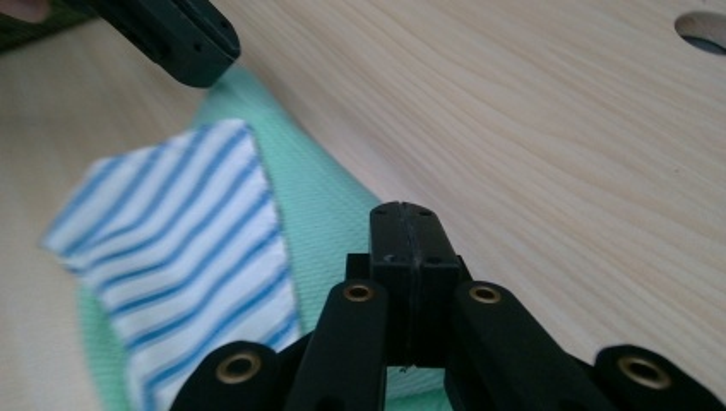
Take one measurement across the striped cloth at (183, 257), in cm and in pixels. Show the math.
True size ≈ 8.3 cm
Opposite edges: (102, 300), (275, 210)
Apparent size = √((275 - 102)² + (300 - 210)²) = 195 px
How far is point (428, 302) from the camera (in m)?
0.07
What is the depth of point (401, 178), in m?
0.19
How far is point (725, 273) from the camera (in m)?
0.16
